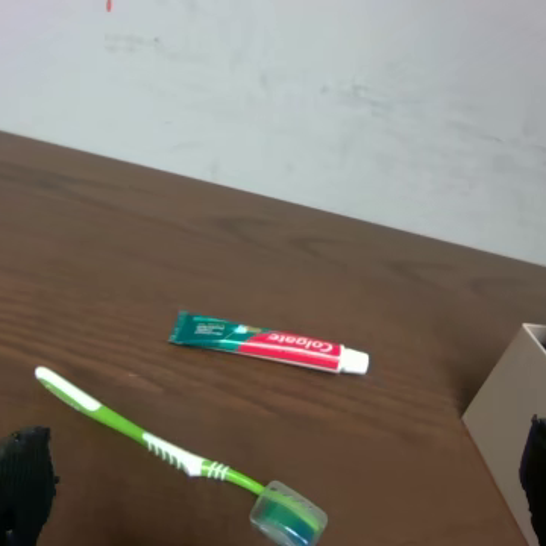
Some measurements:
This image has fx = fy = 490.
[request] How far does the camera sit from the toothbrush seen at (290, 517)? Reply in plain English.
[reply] The distance from the camera to the toothbrush seen at (290, 517) is 25 centimetres.
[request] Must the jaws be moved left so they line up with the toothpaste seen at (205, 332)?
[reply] Yes.
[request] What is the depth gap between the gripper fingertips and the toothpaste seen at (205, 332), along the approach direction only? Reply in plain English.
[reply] Moving straight along its axis, the tool tip reaches the level of the toothpaste seen at (205, 332) after 23 centimetres.
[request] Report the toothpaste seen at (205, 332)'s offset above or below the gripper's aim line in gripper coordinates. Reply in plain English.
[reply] For the arm to point straight at the toothpaste seen at (205, 332), its up/down shift in the end effector's frame is 13 centimetres down.
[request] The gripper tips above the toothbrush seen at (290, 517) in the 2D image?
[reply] Yes.
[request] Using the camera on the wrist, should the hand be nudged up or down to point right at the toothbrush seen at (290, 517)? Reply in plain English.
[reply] In the camera picture, the jaws need to travel toward the toothbrush seen at (290, 517) by going down.
